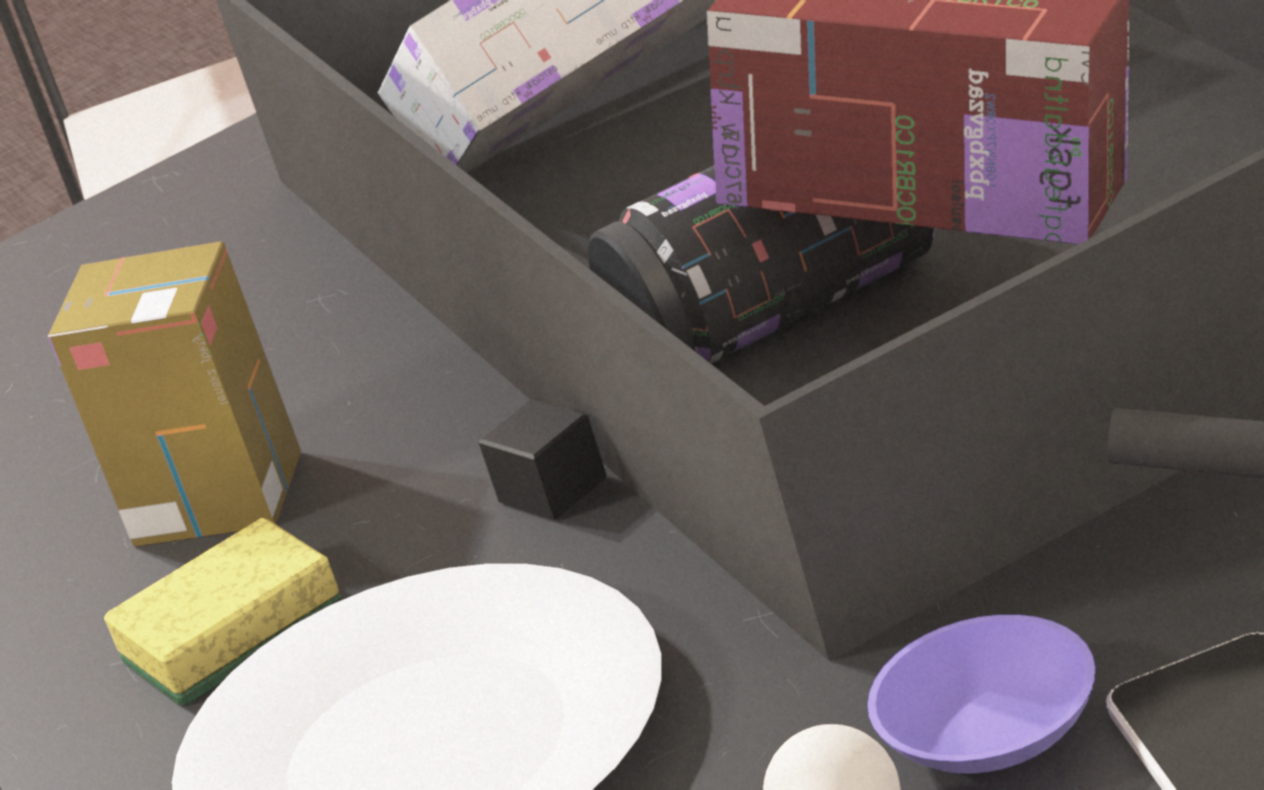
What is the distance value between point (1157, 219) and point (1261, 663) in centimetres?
19.1

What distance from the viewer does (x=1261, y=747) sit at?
133.5 centimetres

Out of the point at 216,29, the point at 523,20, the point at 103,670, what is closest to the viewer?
the point at 103,670

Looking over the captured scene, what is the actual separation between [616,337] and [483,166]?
39.4 cm

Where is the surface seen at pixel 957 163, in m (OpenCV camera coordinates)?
(0.140, -0.100, 1.558)

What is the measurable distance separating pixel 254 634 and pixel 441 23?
0.343m

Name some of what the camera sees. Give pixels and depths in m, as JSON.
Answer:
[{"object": "bowl", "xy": [983, 692], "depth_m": 1.412}, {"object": "box", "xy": [923, 111], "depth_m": 1.552}]

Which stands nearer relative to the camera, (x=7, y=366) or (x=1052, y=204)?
(x=1052, y=204)

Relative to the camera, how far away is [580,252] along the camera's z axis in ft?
5.881

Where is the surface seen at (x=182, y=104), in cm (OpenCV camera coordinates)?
(-37.0, -23.9, 297.8)

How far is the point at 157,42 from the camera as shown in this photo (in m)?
3.872

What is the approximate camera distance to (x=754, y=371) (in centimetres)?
165.6

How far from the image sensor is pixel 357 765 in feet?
4.851

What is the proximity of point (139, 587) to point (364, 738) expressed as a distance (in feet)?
0.644

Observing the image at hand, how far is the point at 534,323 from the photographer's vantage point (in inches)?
64.00

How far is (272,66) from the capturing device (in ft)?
6.066

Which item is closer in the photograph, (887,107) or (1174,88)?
(887,107)

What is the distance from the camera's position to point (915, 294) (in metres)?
1.676
